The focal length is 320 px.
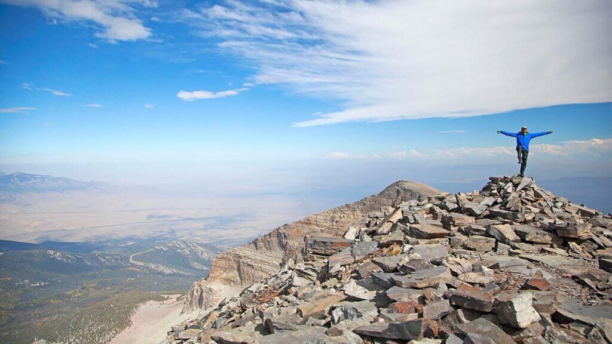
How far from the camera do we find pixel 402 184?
1540 inches

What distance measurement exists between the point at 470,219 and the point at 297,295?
33.5 feet

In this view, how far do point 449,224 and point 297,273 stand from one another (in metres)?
8.34

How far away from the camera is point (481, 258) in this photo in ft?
40.8

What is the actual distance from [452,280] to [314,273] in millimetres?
7982

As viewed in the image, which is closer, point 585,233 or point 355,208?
point 585,233

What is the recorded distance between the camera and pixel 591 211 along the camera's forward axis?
17422mm

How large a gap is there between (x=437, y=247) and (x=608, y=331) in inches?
268

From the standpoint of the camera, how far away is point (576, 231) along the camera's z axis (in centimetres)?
1344

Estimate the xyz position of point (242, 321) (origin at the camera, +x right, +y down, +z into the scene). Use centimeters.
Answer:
(-254, 601, 1280)

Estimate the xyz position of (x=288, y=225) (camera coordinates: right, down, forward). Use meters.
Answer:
(-2.30, 6.97, 41.44)

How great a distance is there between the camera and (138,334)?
58969 mm

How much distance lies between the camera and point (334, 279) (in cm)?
1383

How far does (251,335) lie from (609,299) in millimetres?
10207

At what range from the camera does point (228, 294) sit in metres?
42.2

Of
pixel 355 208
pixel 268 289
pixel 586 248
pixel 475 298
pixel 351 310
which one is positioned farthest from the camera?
pixel 355 208

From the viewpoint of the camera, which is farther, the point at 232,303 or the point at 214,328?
the point at 232,303

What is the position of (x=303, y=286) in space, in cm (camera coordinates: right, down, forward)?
(-10, 531, 1475)

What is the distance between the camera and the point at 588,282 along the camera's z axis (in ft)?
30.5

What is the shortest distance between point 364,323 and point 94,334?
3797 inches

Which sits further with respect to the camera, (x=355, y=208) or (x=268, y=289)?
(x=355, y=208)

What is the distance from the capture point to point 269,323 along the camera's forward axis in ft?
32.8

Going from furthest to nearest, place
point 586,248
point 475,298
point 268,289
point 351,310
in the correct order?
1. point 268,289
2. point 586,248
3. point 351,310
4. point 475,298
